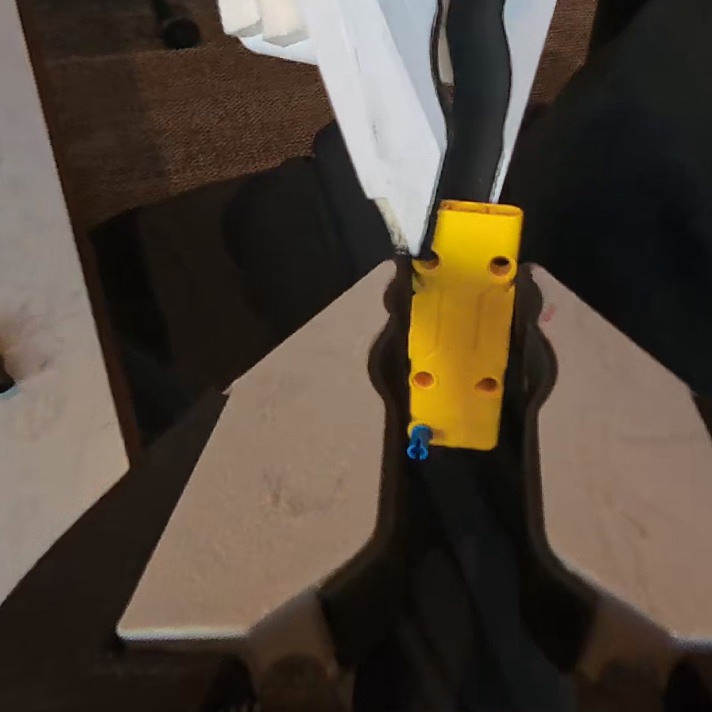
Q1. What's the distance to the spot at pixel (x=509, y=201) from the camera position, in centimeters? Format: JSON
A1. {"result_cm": 25.2}

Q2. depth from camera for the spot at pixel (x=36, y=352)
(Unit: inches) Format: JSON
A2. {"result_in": 6.6}

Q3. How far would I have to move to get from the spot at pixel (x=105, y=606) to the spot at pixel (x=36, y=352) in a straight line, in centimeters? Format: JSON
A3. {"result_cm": 11.0}

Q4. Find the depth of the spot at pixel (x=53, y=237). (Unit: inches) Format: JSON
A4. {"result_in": 7.1}

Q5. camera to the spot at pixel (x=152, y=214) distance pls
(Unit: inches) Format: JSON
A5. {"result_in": 13.4}

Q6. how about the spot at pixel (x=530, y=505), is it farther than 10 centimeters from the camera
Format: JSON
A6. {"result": false}

